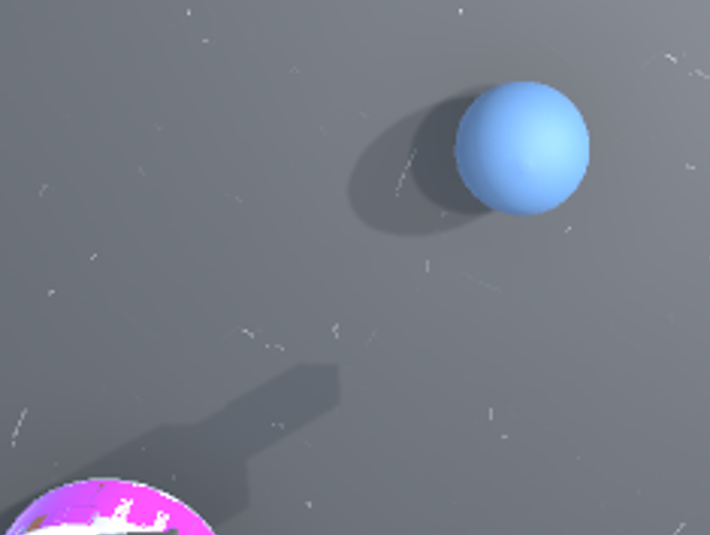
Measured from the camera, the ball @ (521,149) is 26 centimetres away.
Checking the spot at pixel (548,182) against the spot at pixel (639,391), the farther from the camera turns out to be the spot at pixel (639,391).
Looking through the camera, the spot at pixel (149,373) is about 35 centimetres away.
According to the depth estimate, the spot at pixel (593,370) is 33 centimetres from the camera.
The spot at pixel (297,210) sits 32 centimetres from the camera.
